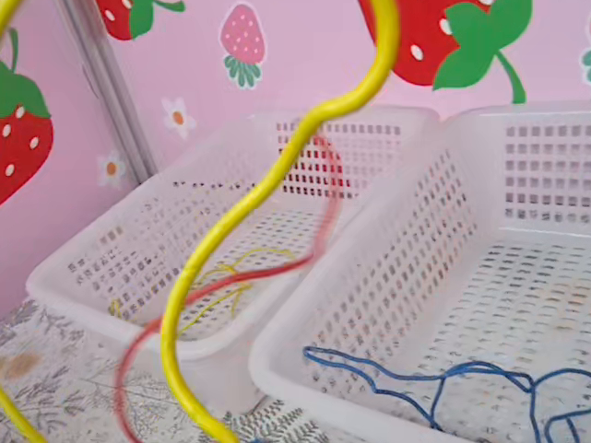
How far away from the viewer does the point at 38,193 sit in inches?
32.85

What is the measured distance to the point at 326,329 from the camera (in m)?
0.427

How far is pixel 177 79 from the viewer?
0.850m

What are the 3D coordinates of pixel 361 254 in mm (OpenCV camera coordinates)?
(46, 25, 462)

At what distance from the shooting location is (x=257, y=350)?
38.2 cm

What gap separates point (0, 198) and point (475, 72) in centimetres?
59.0

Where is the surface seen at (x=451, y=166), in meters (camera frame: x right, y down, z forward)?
(0.133, -0.043, 0.563)

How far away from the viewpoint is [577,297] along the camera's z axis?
50.0cm

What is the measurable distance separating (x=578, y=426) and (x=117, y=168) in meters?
0.739

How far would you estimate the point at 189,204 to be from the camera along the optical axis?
0.681 metres

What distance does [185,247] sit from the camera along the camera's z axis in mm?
672

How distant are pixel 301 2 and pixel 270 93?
0.381 ft

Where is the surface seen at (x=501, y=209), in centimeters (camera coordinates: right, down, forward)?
(18.4, -0.7, 58.8)

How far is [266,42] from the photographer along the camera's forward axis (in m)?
0.745

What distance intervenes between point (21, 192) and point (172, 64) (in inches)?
10.26

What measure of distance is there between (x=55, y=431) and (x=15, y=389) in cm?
9.9

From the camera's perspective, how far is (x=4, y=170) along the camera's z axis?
31.14 inches
